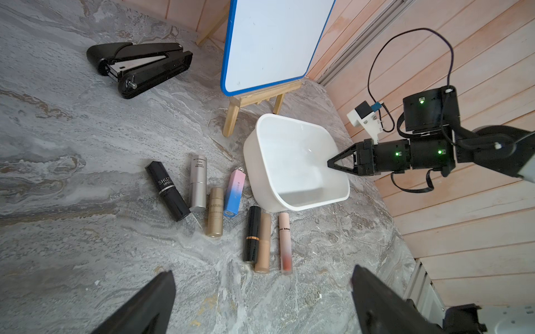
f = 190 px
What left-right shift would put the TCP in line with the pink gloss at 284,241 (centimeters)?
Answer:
Probably 3.7 centimeters to the right.
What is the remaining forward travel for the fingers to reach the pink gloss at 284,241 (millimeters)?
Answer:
The pink gloss at 284,241 is 165 millimeters ahead.
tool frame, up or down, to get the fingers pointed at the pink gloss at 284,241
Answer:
It's down in the gripper's frame.
